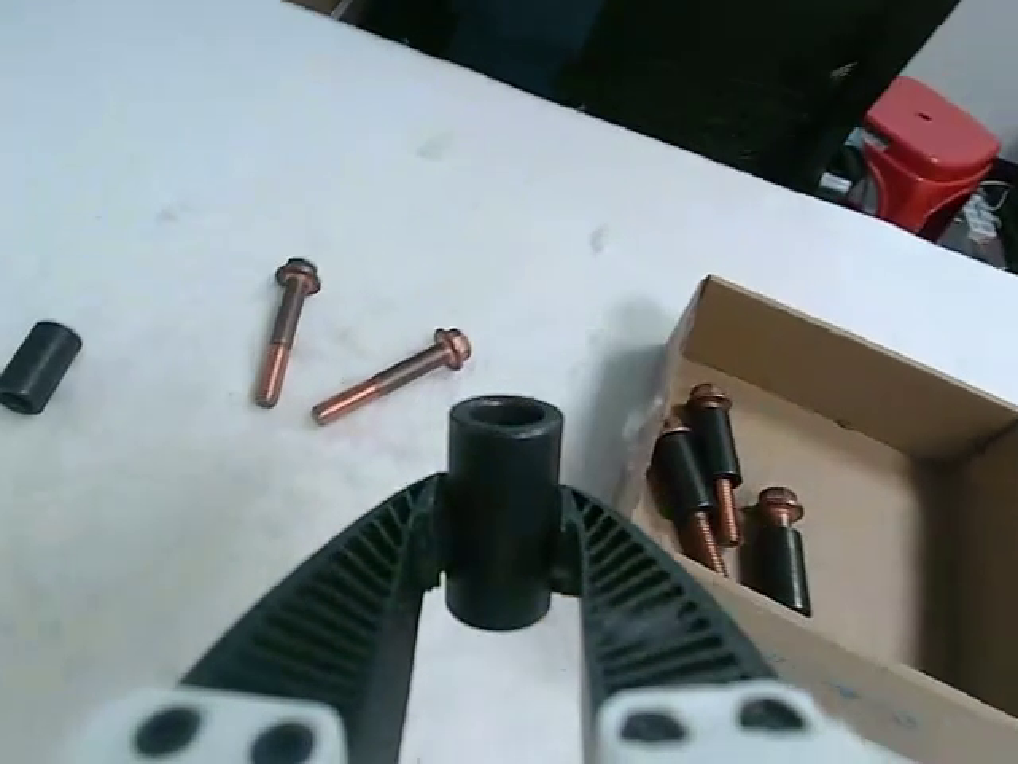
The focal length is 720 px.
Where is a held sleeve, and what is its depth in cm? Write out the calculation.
Pixel: (505, 479)
Endpoints: (499, 631), (503, 395)
Span in pixels = √((503 − 499)² + (631 − 395)²) = 236 px
True span ≈ 4.3 cm
Depth = focal length × true span ÷ span in pixels = 720 × 4.3 ÷ 236 = 13.1 cm
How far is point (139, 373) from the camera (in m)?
0.288
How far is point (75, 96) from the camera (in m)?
0.379
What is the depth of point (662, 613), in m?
0.097
